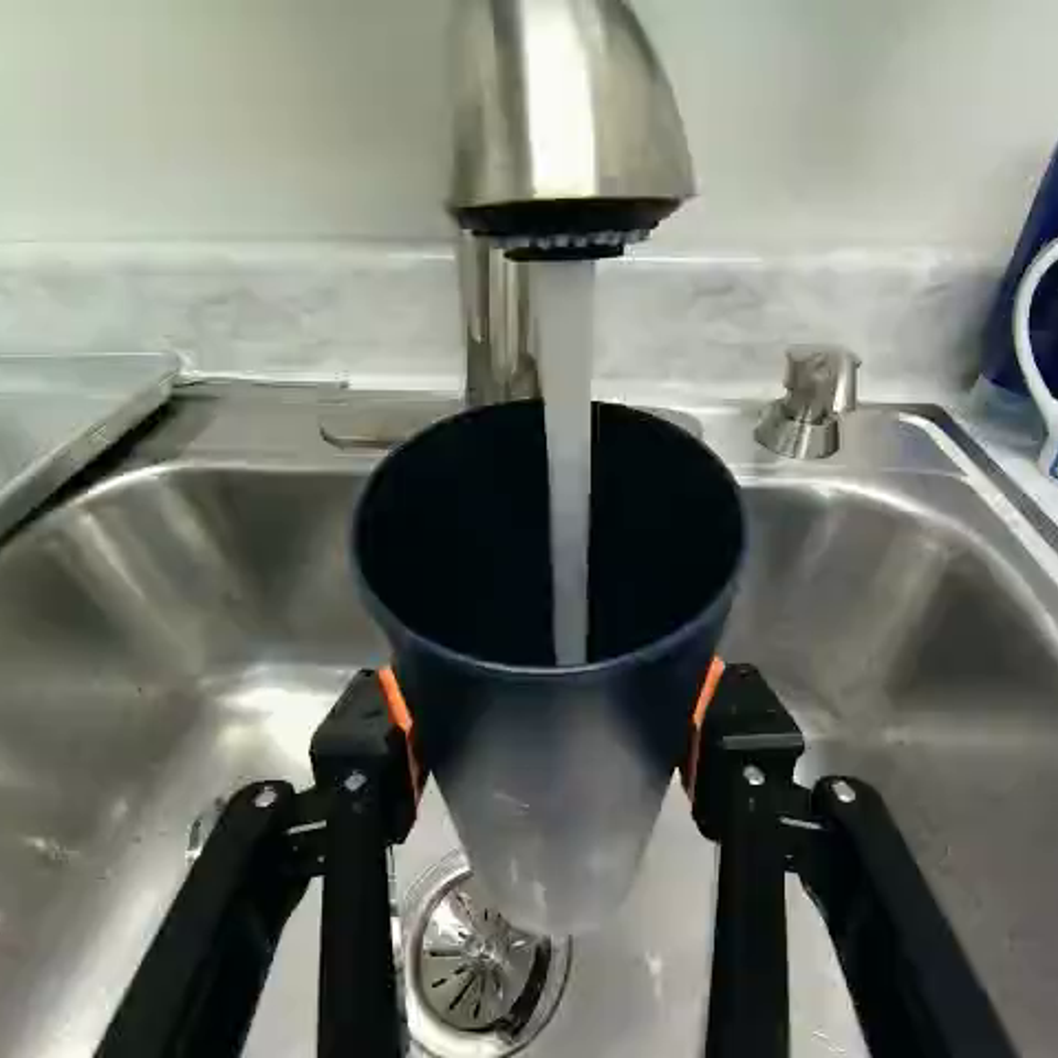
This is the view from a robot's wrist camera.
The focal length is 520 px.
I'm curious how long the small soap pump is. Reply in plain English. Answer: Somewhere around 69 mm.
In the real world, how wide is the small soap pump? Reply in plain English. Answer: That'd be about 40 mm.
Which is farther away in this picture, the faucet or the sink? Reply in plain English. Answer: I think the sink.
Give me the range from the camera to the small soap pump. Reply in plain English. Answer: The camera is 322 mm from the small soap pump.
